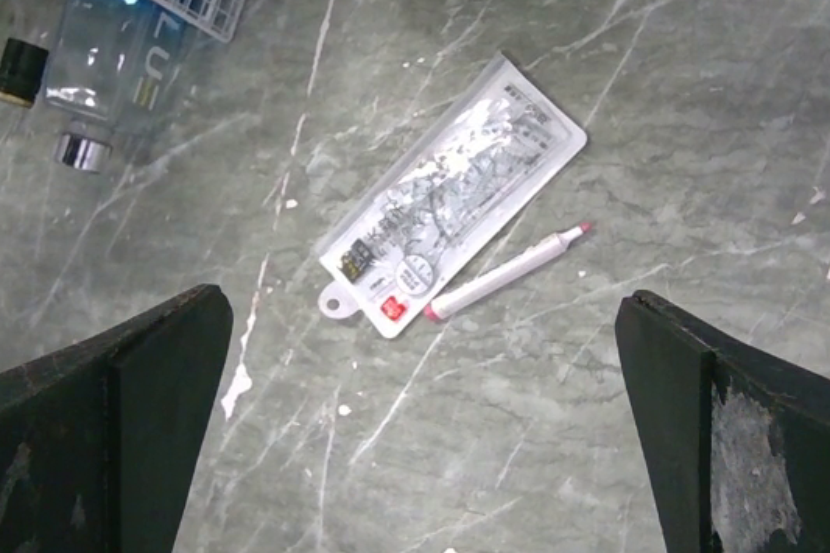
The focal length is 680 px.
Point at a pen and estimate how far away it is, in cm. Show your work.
Location: (452, 301)
Endpoints: (427, 316), (590, 225)
Apparent size = sqrt((590 - 427)^2 + (316 - 225)^2) = 187 px
Real size ≈ 11.1 cm
Depth = focal length * real size / apparent size = 680 * 11.1 / 187 = 40.4 cm
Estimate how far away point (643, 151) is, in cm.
39.0
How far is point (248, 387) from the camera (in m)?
0.452
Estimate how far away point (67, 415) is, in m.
0.087
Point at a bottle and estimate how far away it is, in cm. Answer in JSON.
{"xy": [122, 36], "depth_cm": 46.1}
